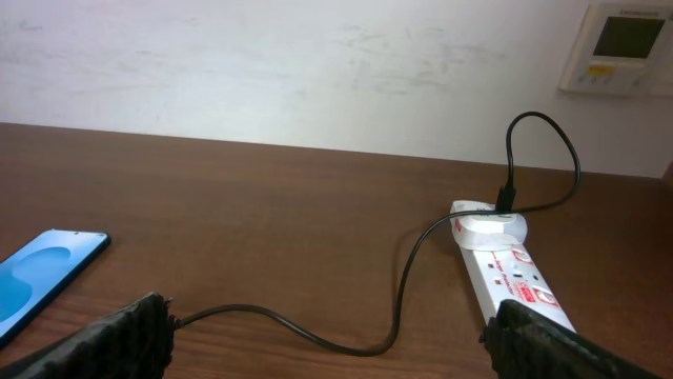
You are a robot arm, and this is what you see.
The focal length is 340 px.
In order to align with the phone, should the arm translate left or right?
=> Left.
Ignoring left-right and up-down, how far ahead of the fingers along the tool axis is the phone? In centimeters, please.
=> 18.3 cm.
